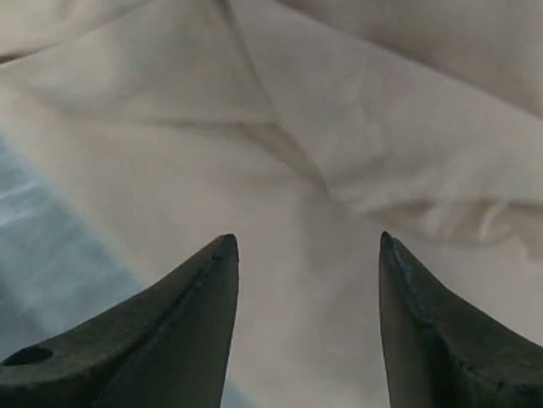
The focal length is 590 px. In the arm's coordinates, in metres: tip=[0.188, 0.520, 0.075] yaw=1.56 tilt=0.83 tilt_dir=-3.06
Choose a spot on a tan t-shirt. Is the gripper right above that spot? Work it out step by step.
Tan t-shirt: at (434, 121)
Spot straight below the gripper: (329, 221)
Offset right in the image ≈ 0.036 m
Offset up in the image ≈ 0.034 m
Image right, in the arm's axes = (cos(yaw), sin(yaw)) = (cos(1.56), sin(1.56)) = (0.011, 1.000)
Image up, in the arm's axes = (-sin(yaw), cos(yaw)) = (-1.000, 0.011)
Move = offset right * image right + offset up * image up = 0.036 * (0.011, 1.000) + 0.034 * (-1.000, 0.011) = (-0.034, 0.036) m
Target = tip + move = (0.188, 0.520) + (-0.034, 0.036) = (0.154, 0.556) m
Distance to move = sqrt((-0.034)^2 + 0.036^2) = 0.050 m
Lined up (within 0.02 m)? 0.050 >= 0.02, so no
